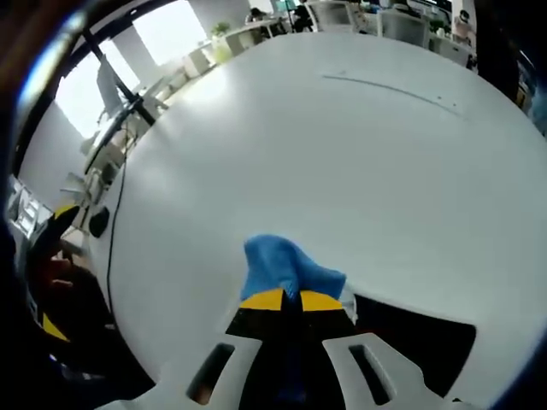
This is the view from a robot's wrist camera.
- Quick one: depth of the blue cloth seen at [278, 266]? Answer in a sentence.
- The blue cloth seen at [278, 266] appears at a camera distance of 4.6in.
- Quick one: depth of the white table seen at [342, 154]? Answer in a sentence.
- The white table seen at [342, 154] appears at a camera distance of 7.3in.
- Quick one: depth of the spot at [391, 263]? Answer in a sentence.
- The spot at [391, 263] appears at a camera distance of 5.0in.
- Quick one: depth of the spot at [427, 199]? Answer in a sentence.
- The spot at [427, 199] appears at a camera distance of 5.5in.
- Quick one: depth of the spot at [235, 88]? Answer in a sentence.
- The spot at [235, 88] appears at a camera distance of 13.3in.
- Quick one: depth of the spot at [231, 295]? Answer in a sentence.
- The spot at [231, 295] appears at a camera distance of 5.8in.
